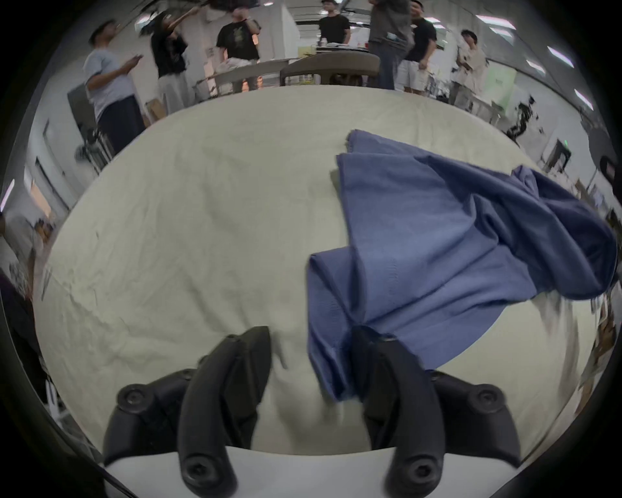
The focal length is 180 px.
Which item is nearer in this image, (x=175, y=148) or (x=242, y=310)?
(x=242, y=310)

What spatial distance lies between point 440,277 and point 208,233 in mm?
216

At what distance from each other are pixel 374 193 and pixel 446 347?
165 mm

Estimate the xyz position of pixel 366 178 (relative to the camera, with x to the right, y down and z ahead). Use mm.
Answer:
(60, -78, 188)

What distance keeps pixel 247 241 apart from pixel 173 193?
14.8 centimetres

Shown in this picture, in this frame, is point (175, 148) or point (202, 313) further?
point (175, 148)

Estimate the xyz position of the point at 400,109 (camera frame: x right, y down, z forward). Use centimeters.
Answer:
(23.6, -37.0, 35.3)

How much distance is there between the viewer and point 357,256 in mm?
133

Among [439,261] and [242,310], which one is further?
[439,261]

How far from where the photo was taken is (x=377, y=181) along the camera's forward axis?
0.197m

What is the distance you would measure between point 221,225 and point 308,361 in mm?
131

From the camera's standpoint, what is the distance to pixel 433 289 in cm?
13.8

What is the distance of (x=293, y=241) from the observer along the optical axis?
0.141 m

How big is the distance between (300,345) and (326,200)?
0.120 m

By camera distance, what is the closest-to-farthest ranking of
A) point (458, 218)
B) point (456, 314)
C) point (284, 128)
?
point (456, 314), point (458, 218), point (284, 128)

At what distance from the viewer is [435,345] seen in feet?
0.377

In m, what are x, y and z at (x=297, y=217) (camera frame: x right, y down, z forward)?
(-0.012, -0.027, 0.153)

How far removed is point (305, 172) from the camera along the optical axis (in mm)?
187

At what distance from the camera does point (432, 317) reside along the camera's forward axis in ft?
0.432

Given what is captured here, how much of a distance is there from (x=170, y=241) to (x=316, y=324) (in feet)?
0.510

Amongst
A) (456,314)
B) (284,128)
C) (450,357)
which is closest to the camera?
(450,357)

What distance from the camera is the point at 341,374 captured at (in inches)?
4.10

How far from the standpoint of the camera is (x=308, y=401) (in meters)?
0.089
